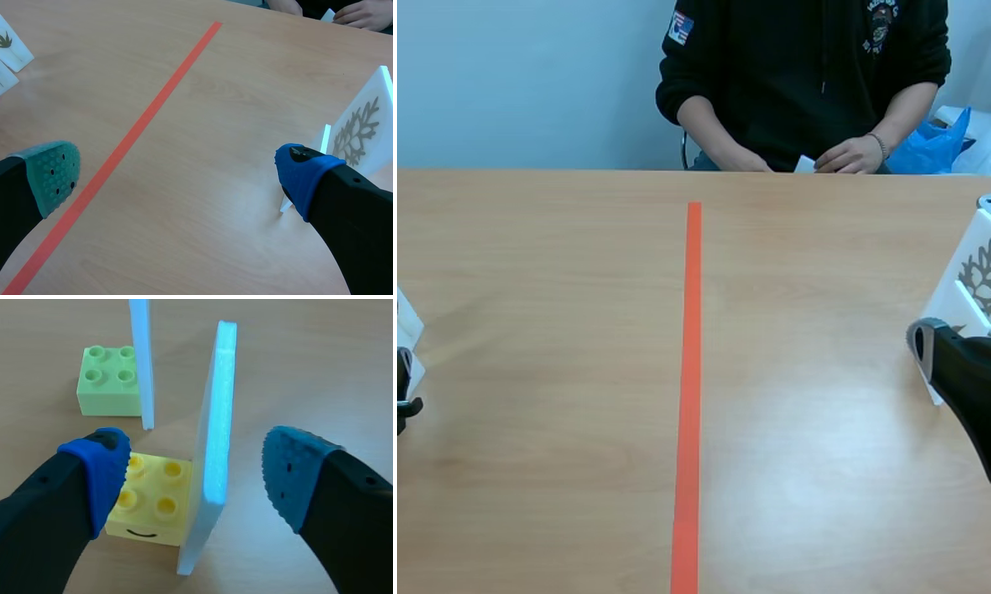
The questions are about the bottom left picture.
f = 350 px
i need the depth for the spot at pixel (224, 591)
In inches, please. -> 5.8 in.
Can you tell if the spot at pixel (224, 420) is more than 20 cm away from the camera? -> No.
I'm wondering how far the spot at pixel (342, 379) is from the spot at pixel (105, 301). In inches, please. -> 6.3 in.
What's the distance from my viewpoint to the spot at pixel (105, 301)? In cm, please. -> 22.9 cm.
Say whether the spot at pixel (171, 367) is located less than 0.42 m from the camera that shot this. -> Yes.
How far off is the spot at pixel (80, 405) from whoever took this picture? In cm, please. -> 16.9 cm.
